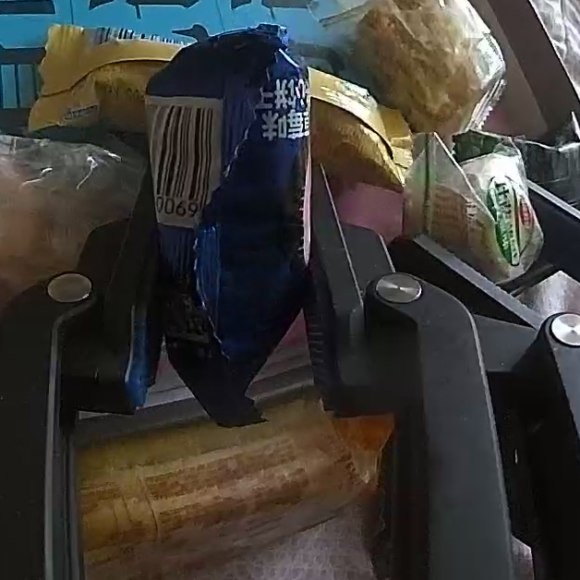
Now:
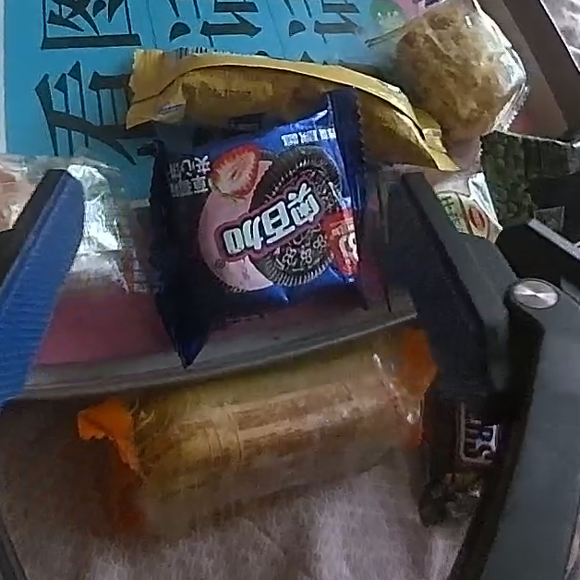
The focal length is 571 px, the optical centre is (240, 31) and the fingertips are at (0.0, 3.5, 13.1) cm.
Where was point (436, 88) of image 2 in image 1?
[402, 77]
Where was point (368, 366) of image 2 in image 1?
[314, 417]
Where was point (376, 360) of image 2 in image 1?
[323, 411]
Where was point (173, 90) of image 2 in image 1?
[85, 88]
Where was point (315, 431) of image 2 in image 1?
[249, 499]
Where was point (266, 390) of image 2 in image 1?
[188, 448]
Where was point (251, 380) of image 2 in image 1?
[170, 436]
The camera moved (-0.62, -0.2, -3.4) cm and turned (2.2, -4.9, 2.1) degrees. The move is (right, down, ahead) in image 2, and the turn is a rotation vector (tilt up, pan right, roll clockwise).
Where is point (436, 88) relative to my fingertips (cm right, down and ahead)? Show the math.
In image 1: (402, 77)
Lens distortion: too large to triangulate
Depth by eye ≈ 21.7 cm
Right of the camera ≈ 7.8 cm
Down from the camera ≈ 2.3 cm
Offset = (right, down, depth) - fingertips = (7.8, 2.3, 21.7) - (0.0, 3.5, 13.1) = (7.8, -1.2, 8.6) cm
Between the fingers? no
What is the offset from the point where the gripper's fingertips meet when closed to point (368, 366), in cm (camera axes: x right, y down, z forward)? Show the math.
In image 1: (314, 417)
Lens distortion: too large to triangulate
Depth by eye ≈ 13.5 cm
Right of the camera ≈ 3.5 cm
Down from the camera ≈ 9.2 cm
Offset = (right, down, depth) - fingertips = (3.5, 9.2, 13.5) - (0.0, 3.5, 13.1) = (3.5, 5.7, 0.4) cm
Between the fingers? no
